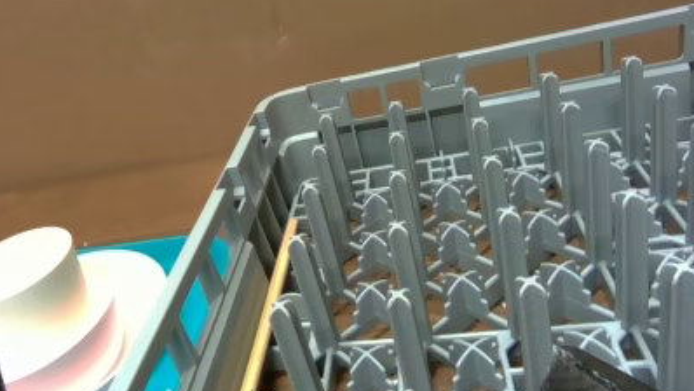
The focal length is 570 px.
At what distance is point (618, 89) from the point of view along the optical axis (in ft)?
1.47

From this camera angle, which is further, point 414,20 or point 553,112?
point 414,20

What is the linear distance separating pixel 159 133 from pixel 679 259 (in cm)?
51.7

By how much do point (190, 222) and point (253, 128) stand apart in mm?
155

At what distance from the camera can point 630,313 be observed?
29.8 centimetres

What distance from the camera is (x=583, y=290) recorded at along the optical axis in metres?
0.32

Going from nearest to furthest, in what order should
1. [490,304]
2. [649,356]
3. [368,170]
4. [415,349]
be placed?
[415,349] < [649,356] < [490,304] < [368,170]

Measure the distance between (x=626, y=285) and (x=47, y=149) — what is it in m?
0.64

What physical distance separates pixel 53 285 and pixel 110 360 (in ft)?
0.21

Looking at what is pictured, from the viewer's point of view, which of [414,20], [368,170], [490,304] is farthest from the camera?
[414,20]

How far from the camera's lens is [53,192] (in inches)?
26.69

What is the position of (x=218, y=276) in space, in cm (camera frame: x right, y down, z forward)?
(-7.3, 4.6, 31.6)

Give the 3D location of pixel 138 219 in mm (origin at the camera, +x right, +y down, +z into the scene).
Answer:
(-216, 25, 564)

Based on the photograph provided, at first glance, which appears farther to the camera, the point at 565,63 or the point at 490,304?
the point at 565,63

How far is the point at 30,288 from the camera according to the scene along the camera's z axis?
0.31m

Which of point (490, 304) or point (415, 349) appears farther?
point (490, 304)

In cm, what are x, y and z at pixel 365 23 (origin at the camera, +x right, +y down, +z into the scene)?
(1.7, -17.2, 56.4)

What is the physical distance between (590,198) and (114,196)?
495 millimetres

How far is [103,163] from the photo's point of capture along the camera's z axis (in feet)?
2.21

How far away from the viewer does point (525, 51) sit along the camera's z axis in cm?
44.1

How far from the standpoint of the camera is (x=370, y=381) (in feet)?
1.00

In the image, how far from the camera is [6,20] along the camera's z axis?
58.6 cm

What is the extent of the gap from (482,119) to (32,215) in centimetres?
52.0
